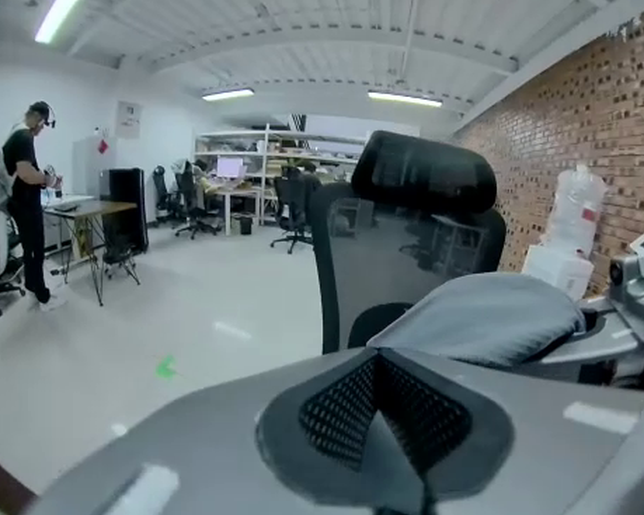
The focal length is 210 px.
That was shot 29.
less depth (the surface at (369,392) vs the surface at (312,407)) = the surface at (312,407)
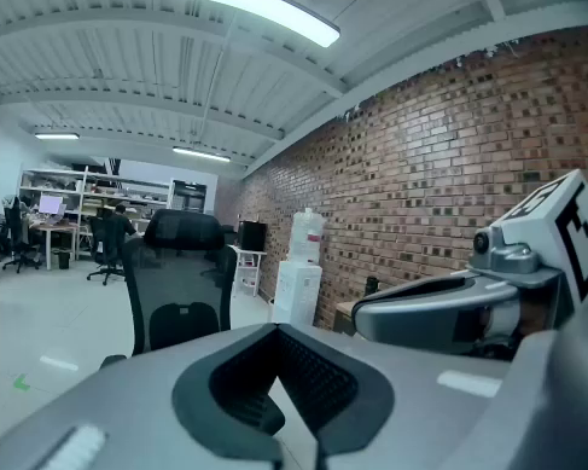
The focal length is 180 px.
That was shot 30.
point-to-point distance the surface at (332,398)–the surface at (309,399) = 19 mm
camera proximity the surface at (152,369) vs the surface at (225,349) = the surface at (152,369)
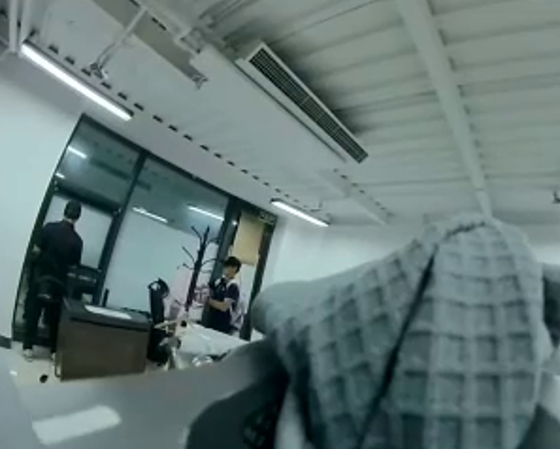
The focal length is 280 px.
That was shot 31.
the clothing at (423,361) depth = 62 mm
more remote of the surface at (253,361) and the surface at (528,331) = the surface at (253,361)
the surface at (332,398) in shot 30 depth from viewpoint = 64 mm
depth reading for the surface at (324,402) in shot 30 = 67 mm
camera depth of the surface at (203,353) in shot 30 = 63 mm
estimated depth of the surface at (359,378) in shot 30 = 55 mm
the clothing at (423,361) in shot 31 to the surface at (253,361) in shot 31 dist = 50 mm
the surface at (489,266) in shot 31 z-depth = 63 mm
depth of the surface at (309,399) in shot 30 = 75 mm
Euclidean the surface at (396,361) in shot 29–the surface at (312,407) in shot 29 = 42 mm
